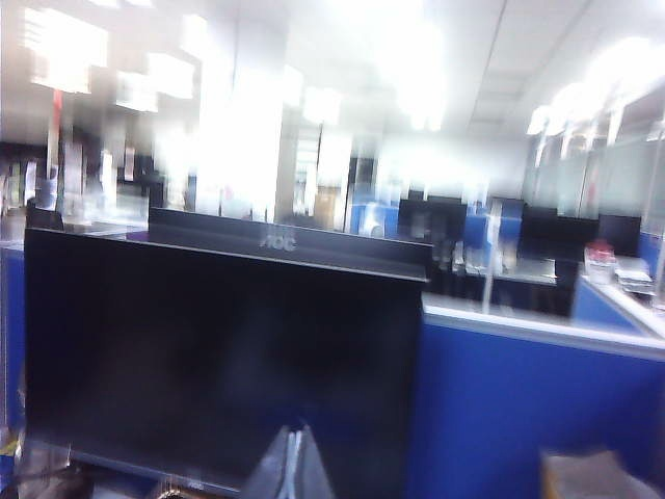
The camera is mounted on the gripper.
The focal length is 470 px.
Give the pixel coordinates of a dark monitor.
(229, 353)
